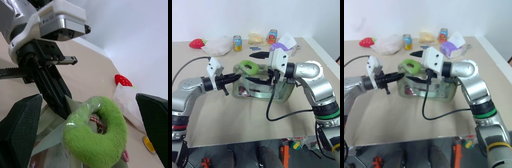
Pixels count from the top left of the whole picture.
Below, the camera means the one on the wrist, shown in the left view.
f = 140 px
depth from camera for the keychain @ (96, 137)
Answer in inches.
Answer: 4.3 inches
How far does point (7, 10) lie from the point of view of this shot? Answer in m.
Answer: 0.175 metres
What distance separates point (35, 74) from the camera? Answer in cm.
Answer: 17.2 centimetres
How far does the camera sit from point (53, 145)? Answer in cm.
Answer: 14.1 centimetres
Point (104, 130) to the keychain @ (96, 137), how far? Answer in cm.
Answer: 2.5 centimetres
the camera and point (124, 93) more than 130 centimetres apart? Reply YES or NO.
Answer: NO
